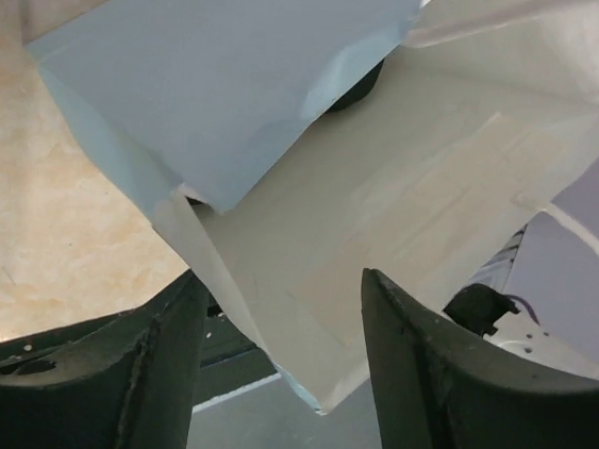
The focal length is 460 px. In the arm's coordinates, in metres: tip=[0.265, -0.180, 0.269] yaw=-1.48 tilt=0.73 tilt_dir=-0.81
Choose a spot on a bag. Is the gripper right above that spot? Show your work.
Bag: at (399, 192)
Where the gripper would land: (85, 120)
Error right in the image ≈ 0.108 m
Error up in the image ≈ -0.012 m
Image right, in the arm's axes = (cos(yaw), sin(yaw)) = (cos(-1.48), sin(-1.48)) = (0.091, -0.996)
Image up, in the arm's axes = (-sin(yaw), cos(yaw)) = (0.996, 0.091)
Move = error right * image right + error up * image up = 0.108 * (0.091, -0.996) + (-0.012) * (0.996, 0.091) = (-0.002, -0.109) m
Goal = tip + move = (0.265, -0.180) + (-0.002, -0.109) = (0.263, -0.289) m
Length of the move = sqrt((-0.002)^2 + (-0.109)^2) = 0.109 m
Lined up (within 0.02 m)? 0.109 >= 0.02, so no
